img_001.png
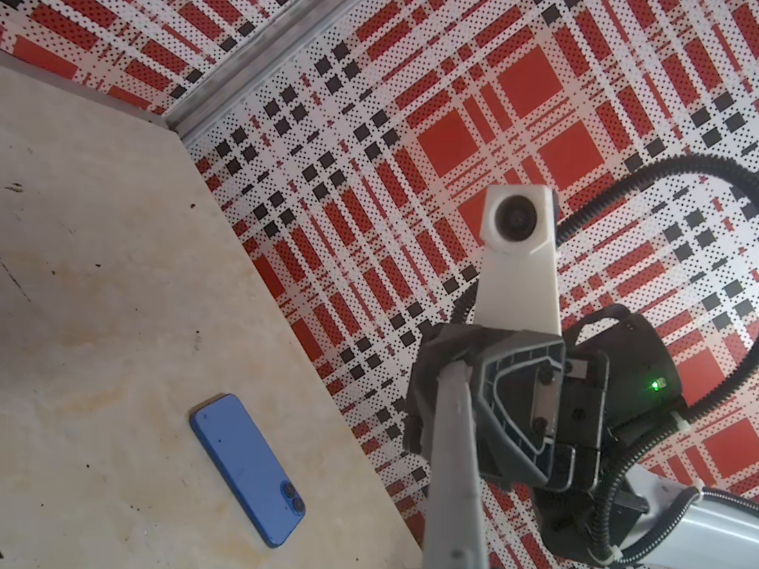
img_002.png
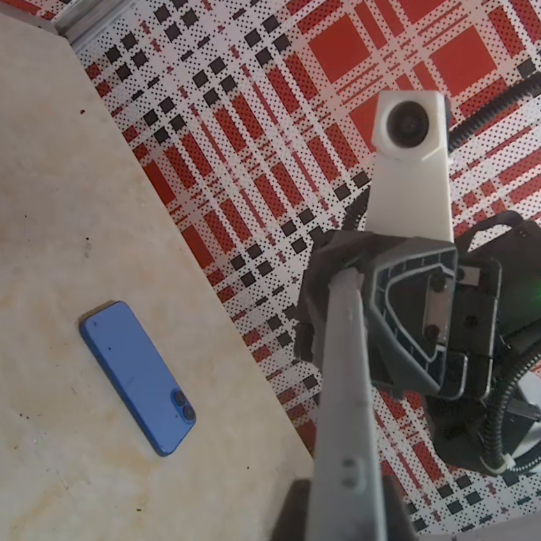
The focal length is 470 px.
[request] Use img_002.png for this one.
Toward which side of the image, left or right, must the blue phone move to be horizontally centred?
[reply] right
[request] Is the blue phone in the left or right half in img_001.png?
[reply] left
